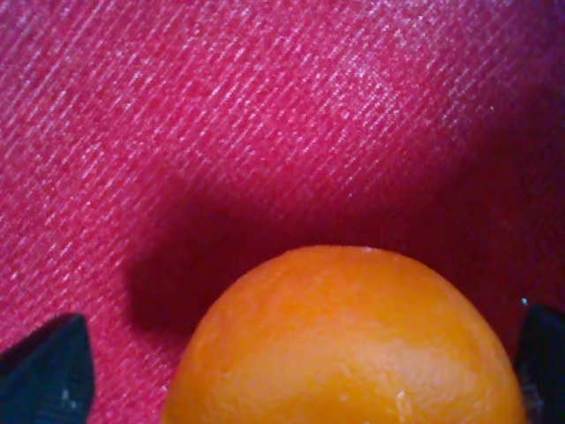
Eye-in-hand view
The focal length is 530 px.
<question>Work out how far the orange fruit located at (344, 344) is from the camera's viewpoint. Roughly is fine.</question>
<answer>91 millimeters.</answer>
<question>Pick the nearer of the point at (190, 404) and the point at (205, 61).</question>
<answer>The point at (190, 404).</answer>
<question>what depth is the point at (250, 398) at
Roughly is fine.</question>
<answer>91 millimeters.</answer>
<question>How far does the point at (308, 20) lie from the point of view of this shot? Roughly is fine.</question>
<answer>121 millimeters.</answer>
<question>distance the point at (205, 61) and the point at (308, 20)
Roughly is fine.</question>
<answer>25 millimeters.</answer>
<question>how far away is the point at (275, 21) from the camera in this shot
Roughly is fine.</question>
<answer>121 millimeters.</answer>
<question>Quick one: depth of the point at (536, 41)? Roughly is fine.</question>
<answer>121 millimeters.</answer>
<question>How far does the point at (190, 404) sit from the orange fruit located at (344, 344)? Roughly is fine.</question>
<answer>31 millimeters.</answer>
